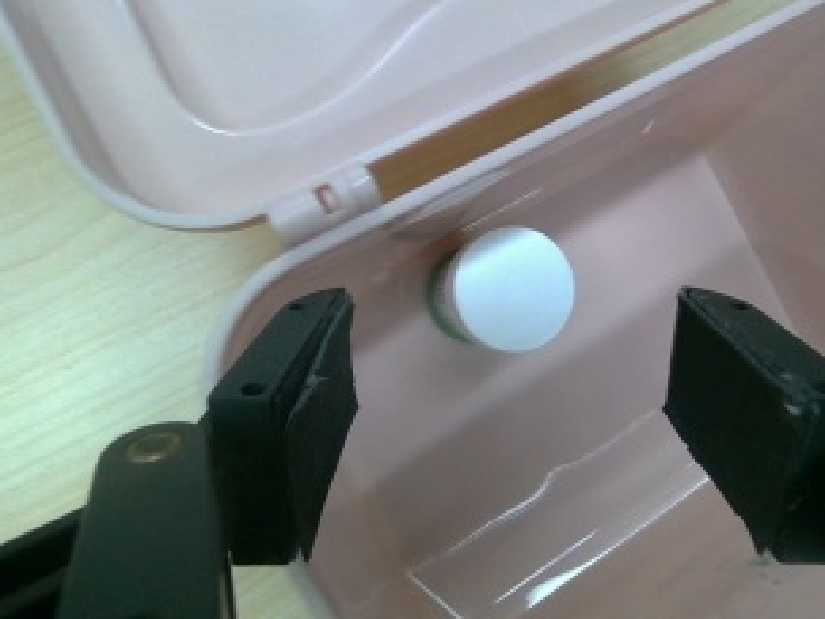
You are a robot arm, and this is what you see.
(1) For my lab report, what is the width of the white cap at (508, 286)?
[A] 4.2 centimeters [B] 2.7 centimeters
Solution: [A] 4.2 centimeters
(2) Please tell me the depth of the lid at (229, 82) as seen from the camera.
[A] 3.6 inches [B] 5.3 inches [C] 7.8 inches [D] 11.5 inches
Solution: [B] 5.3 inches
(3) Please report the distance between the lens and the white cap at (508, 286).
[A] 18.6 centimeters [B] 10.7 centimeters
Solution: [A] 18.6 centimeters
